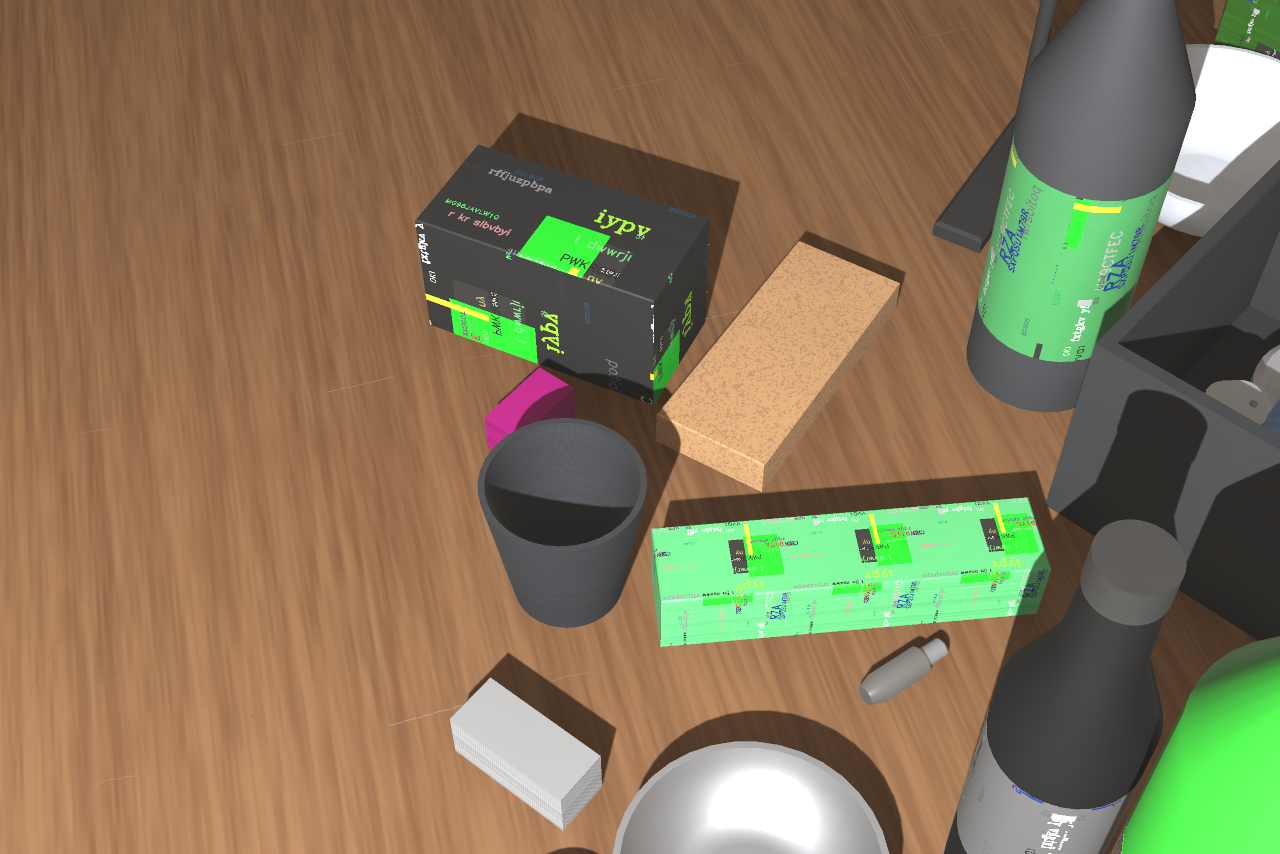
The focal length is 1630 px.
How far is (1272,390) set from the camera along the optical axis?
2.705 feet

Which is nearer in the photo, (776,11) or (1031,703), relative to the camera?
(1031,703)

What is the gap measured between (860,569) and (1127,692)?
209mm

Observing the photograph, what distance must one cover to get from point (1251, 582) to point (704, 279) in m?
0.315

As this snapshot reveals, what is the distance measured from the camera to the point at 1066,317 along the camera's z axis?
81.0 centimetres

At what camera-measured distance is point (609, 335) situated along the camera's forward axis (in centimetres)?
84.2

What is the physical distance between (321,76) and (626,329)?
0.342 m

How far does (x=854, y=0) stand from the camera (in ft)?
3.607

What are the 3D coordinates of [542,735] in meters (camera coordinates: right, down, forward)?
(-0.042, 0.134, 0.710)

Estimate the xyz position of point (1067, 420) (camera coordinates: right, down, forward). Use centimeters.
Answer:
(22.6, -0.3, 86.2)

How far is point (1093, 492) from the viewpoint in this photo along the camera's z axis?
794mm

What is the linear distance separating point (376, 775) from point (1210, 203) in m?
0.587

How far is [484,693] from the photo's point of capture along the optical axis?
2.375 ft

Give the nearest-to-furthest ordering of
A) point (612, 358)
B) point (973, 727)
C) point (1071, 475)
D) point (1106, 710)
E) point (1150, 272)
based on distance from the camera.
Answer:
point (1106, 710) → point (973, 727) → point (1071, 475) → point (612, 358) → point (1150, 272)

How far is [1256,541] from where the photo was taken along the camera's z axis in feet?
2.414

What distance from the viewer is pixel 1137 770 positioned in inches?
22.90

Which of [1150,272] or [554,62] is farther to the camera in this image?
[554,62]
